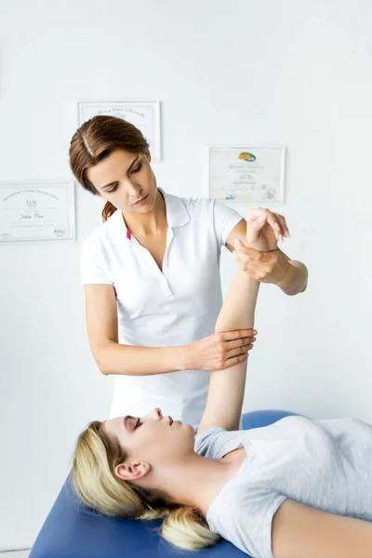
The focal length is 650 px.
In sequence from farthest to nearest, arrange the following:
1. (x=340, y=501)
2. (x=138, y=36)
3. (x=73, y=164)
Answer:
(x=138, y=36)
(x=73, y=164)
(x=340, y=501)

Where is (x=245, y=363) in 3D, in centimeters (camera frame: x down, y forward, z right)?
(22, 166, 15)

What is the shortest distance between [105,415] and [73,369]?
0.24 meters

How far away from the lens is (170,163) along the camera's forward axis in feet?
8.71

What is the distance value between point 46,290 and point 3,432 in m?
0.65

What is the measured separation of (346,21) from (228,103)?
595 mm

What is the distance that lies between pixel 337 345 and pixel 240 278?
129 cm

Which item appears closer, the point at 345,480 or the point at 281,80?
the point at 345,480

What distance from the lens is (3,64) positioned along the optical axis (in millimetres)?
2551

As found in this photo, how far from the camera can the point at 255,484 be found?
49.9 inches

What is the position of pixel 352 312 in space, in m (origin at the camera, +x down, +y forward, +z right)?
(0.14, 2.82, 0.73)

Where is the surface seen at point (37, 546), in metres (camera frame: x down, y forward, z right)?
(0.52, 1.26, -0.29)

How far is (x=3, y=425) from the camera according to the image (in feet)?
9.07

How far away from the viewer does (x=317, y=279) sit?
109 inches

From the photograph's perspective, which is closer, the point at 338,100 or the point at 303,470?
the point at 303,470

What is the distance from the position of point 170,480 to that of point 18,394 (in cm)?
151

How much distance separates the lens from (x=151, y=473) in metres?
1.40

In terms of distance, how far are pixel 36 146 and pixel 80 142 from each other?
1098mm

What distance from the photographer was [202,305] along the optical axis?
5.82ft

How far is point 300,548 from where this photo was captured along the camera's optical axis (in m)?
1.15

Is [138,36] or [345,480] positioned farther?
[138,36]

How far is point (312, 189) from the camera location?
2.74 m

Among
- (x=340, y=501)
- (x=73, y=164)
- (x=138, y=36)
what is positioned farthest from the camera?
(x=138, y=36)
